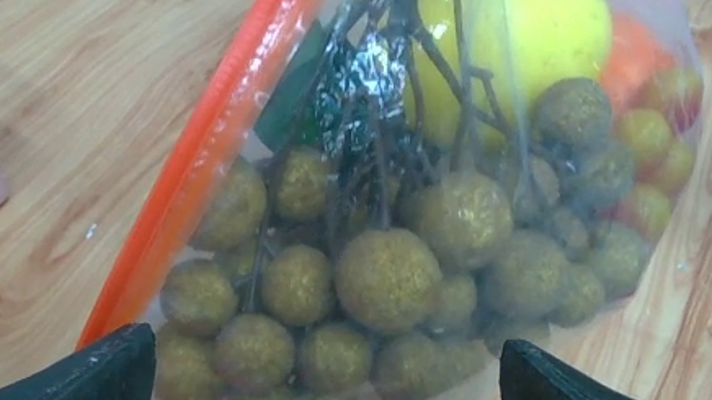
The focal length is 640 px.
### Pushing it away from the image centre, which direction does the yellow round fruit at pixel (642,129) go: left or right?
right

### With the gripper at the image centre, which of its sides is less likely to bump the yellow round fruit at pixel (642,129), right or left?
left

